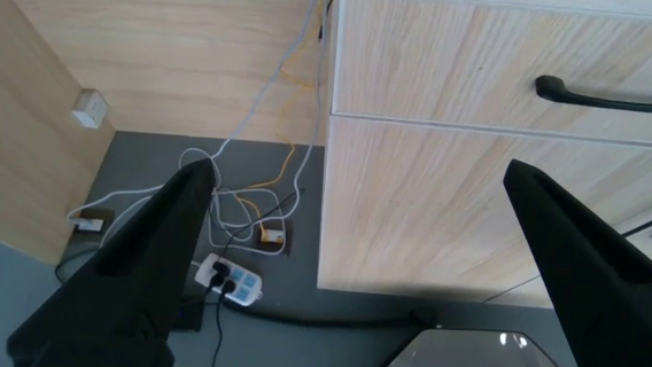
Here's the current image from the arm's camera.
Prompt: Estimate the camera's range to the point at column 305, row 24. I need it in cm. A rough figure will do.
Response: 79 cm

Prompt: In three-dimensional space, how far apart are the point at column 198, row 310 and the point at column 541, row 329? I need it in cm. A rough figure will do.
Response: 86 cm

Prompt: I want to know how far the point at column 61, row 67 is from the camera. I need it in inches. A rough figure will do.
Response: 37 in

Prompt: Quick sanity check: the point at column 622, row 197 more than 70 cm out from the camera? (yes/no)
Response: no

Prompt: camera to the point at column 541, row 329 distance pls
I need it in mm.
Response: 967 mm

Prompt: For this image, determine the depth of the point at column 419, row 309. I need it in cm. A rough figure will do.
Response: 97 cm

